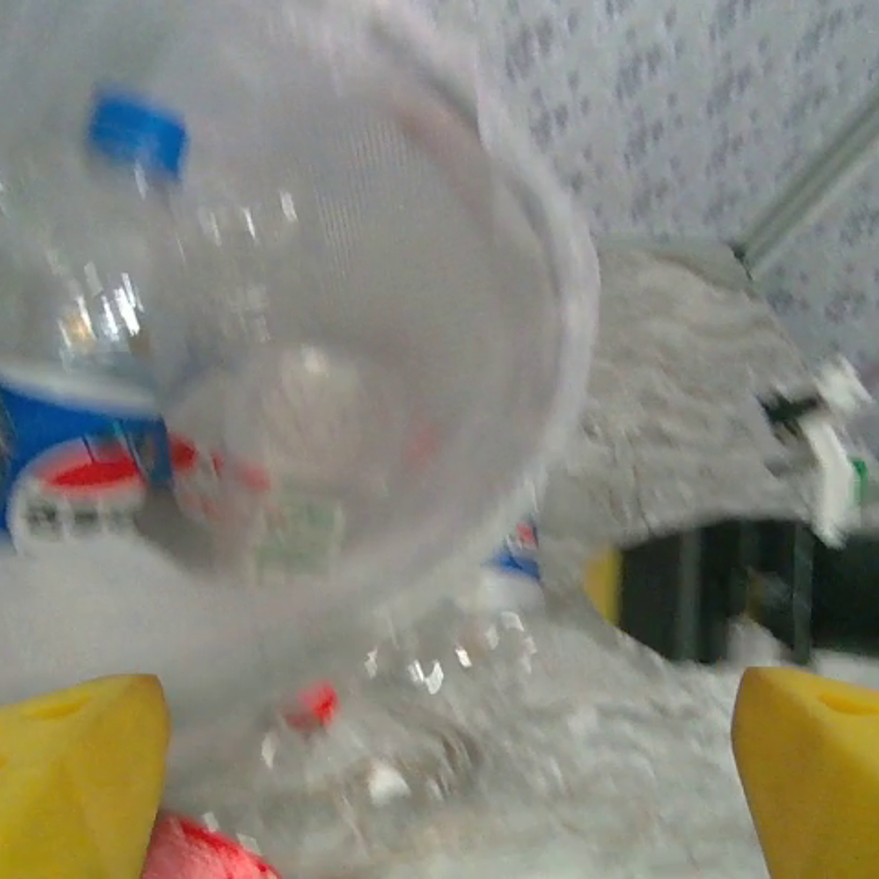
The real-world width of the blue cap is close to twenty millimetres.
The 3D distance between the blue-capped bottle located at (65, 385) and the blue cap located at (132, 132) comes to eighty-two millimetres.
